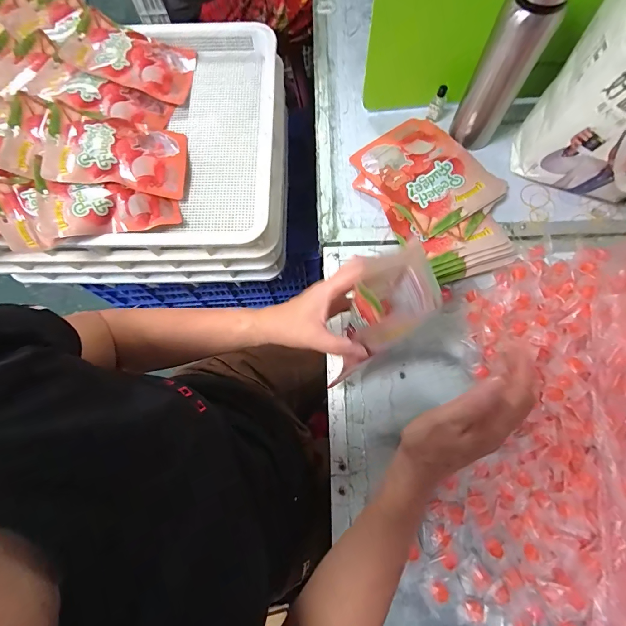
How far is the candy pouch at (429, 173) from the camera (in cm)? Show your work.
Edge pixels: (385, 133), (462, 222)
Real size ≈ 20.7 cm
Size in pixels = √((462 − 385)² + (222 − 133)²) = 118 px
Focal length ≈ 350 px
Depth = focal length × real size ÷ size in pixels = 350 × 20.7 ÷ 118 = 61.4 cm
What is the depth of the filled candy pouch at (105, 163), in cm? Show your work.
Edge pixels: (44, 144), (187, 166)
Real size ≈ 26.2 cm
Size in pixels = √((187 − 44)² + (166 − 144)²) = 145 px
Depth = focal length × real size ÷ size in pixels = 350 × 26.2 ÷ 145 = 63.2 cm
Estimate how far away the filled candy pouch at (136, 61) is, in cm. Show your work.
Edge pixels: (61, 43), (188, 97)
Real size ≈ 27.6 cm
Size in pixels = √((188 − 61)² + (97 − 43)²) = 138 px
Depth = focal length × real size ÷ size in pixels = 350 × 27.6 ÷ 138 = 70.0 cm
